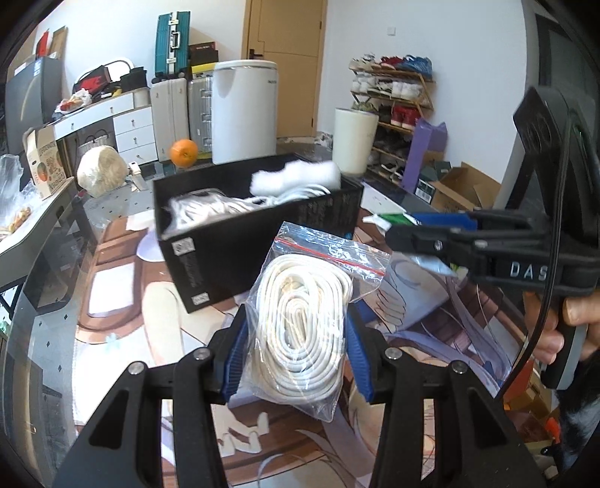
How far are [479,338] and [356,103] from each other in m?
1.977

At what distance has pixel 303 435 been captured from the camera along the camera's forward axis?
0.105 meters

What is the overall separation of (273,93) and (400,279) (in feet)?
1.361

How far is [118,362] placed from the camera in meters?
0.120

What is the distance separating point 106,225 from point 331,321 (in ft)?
1.140

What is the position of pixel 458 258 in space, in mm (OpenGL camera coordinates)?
(85, -5, -101)

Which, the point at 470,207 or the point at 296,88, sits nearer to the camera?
the point at 470,207

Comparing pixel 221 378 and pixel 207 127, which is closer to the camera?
pixel 221 378

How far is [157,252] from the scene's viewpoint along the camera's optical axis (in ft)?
0.724

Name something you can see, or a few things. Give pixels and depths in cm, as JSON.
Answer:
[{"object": "black box", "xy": [244, 240], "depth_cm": 15.9}]

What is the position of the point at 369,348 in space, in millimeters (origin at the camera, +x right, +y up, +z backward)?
(28, -38, -81)

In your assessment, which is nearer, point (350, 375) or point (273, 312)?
point (273, 312)

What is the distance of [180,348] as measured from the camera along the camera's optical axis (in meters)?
0.142

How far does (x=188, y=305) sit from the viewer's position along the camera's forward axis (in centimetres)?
16.2

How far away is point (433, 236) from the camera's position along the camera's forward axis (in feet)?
0.391

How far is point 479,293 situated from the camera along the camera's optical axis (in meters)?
0.202

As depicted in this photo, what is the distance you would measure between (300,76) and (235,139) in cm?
236.9

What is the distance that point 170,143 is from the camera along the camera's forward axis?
1531mm
